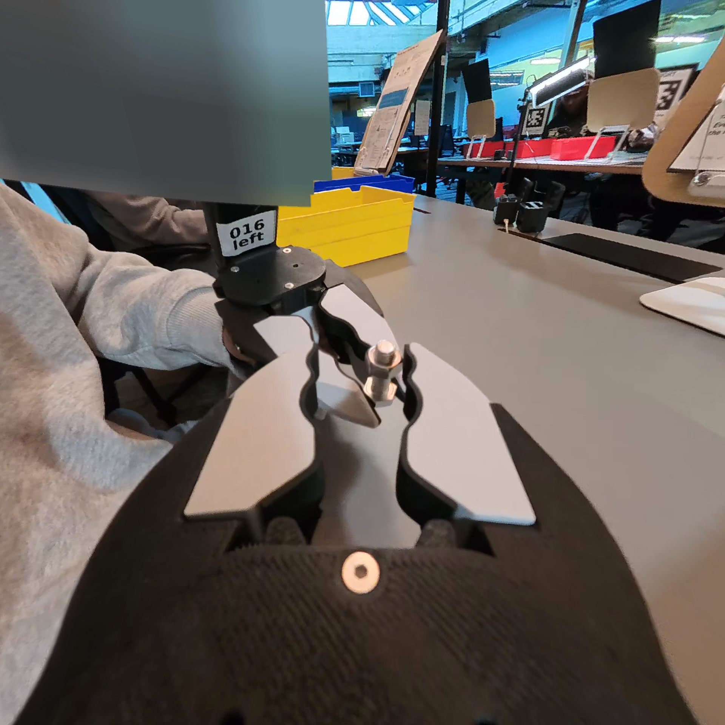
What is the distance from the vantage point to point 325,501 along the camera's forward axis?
0.20m

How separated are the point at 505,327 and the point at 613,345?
0.351 feet

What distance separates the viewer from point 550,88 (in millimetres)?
1732

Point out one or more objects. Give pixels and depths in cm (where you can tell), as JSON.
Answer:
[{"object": "blue bin", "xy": [356, 182]}, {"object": "nut", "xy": [383, 363], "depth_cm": 14.0}]

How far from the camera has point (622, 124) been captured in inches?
60.98

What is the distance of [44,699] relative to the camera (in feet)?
0.13

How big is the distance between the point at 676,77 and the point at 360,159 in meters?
2.37

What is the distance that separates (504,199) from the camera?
721mm

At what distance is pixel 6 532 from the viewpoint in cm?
15.9

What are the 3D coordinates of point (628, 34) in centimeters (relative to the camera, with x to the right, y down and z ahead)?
(116.8, -144.2, 133.8)

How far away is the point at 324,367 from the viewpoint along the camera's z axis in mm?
163

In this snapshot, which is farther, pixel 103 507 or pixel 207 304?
pixel 207 304

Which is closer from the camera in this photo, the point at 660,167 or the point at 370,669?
the point at 370,669

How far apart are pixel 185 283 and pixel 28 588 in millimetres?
235

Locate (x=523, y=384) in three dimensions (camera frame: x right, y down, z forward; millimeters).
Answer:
(151, 20, 285)

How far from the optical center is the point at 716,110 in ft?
0.97

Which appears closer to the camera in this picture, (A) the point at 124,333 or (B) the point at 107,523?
(B) the point at 107,523

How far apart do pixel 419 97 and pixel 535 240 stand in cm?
597.6
